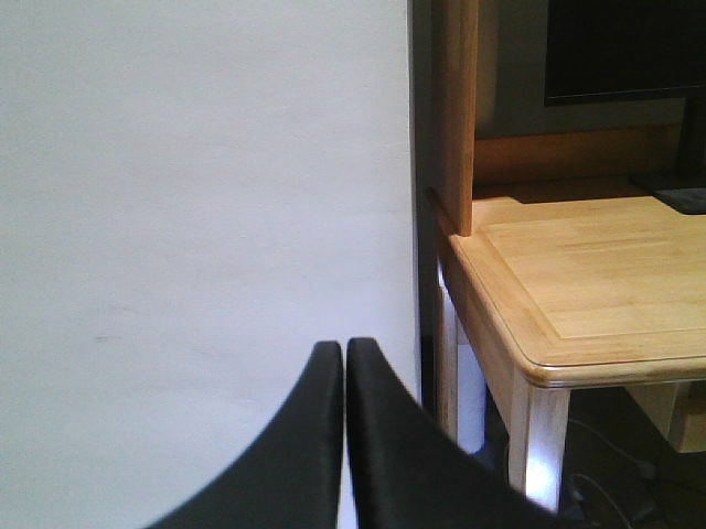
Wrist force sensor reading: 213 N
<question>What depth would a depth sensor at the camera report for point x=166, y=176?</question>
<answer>73.7 centimeters</answer>
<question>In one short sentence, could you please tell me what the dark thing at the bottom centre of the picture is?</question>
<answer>It appears to be the robot's own black gripper, with its two fingers together.</answer>
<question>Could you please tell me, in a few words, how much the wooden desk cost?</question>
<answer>Sorry, I can't tell from a photo.</answer>
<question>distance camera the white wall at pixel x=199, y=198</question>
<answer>75.0 centimeters</answer>
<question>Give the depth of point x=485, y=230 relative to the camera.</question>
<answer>76.8 centimeters</answer>
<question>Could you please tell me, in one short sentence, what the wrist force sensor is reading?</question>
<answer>The wrist force sensor is reading 213 N.</answer>
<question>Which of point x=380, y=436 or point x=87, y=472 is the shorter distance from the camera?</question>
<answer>point x=380, y=436</answer>
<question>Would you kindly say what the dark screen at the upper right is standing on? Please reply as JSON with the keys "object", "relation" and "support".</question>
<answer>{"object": "dark screen", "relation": "on", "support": "wooden desk"}</answer>
